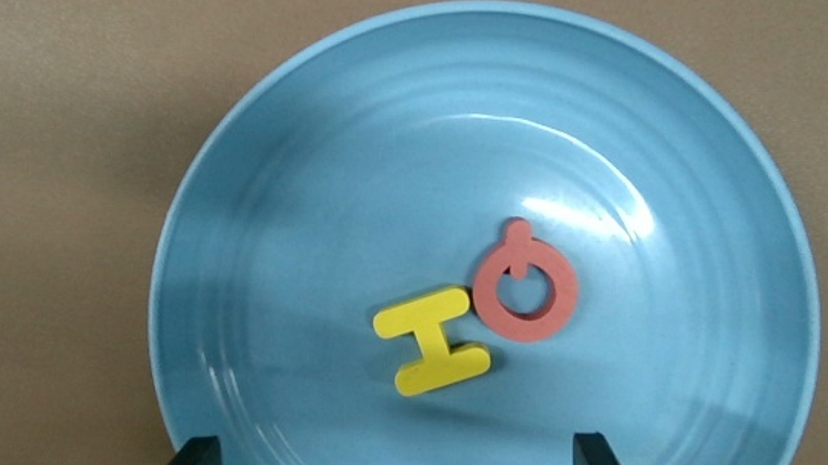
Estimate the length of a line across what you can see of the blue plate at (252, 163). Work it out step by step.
True size ≈ 19.4 cm
Edge pixels: (151, 296), (818, 296)
Apparent size = 818 − 151 = 667 px
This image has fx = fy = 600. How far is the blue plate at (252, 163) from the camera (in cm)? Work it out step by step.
Depth = focal length × true size ÷ apparent size = 600 × 19.4 ÷ 667 = 17.5 cm
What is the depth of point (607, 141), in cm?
18.5
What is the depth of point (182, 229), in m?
0.18
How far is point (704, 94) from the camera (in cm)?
16.1
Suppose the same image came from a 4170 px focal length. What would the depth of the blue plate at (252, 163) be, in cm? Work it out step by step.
Depth = focal length × true size ÷ apparent size = 4170 × 19.4 ÷ 667 = 121.3 cm
